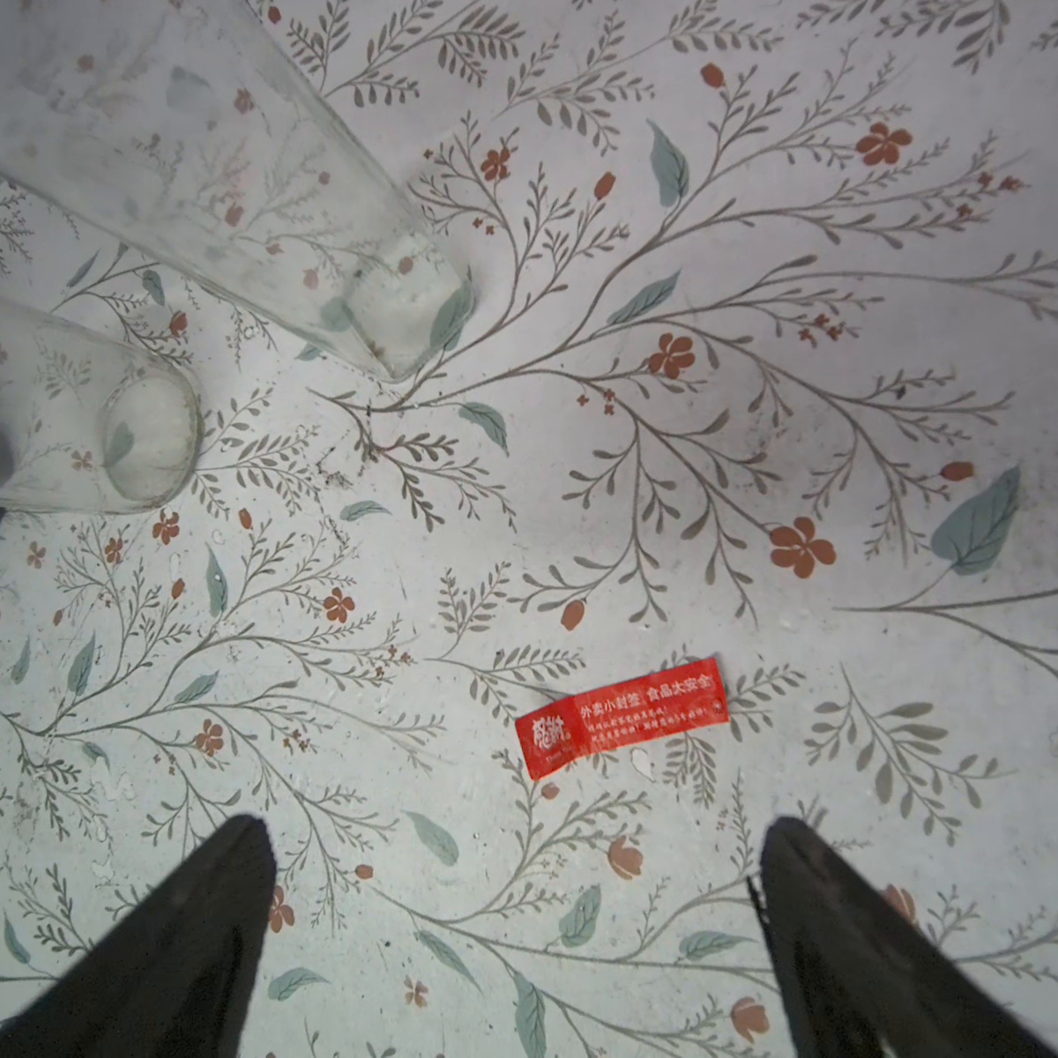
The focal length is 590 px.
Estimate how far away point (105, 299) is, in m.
0.320
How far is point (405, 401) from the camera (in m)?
0.253
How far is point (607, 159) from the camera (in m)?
0.231
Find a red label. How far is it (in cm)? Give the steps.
Location: (666, 703)
Edges: (522, 747), (723, 687)
Apparent size = √((723 - 522)² + (747 - 687)²) = 210 px
Real size ≈ 7.3 cm
Depth = focal length · real size / apparent size = 590 · 7.3 / 210 = 20.5 cm
